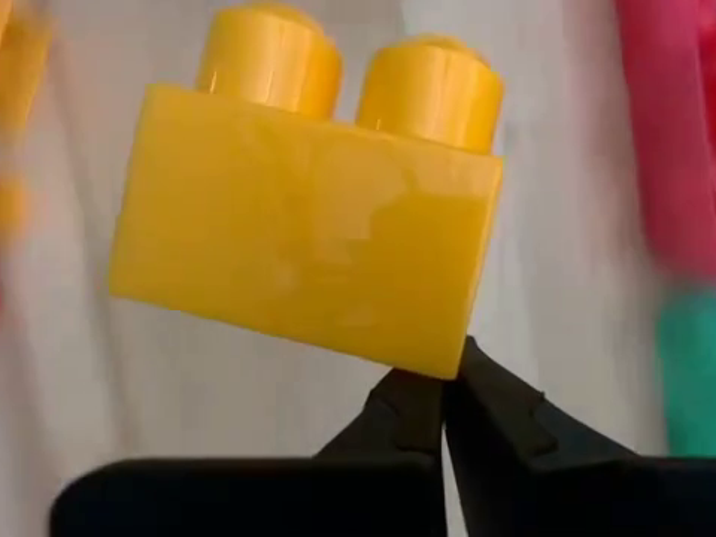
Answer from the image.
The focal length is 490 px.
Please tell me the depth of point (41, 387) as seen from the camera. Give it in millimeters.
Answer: Somewhere near 275 mm.
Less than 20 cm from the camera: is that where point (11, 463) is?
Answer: No.
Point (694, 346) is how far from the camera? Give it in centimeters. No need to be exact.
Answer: Close to 25 cm.
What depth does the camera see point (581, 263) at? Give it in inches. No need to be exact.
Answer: 11 in from the camera.
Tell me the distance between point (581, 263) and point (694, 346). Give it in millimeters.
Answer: Somewhere around 76 mm.
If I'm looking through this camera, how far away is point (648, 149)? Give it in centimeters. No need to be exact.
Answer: Roughly 27 cm.
